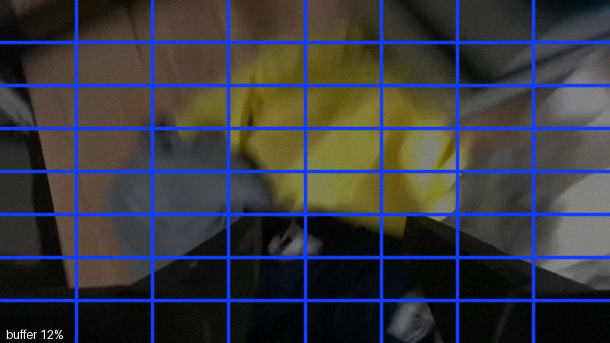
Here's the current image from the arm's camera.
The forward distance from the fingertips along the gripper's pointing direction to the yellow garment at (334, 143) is 17 centimeters.
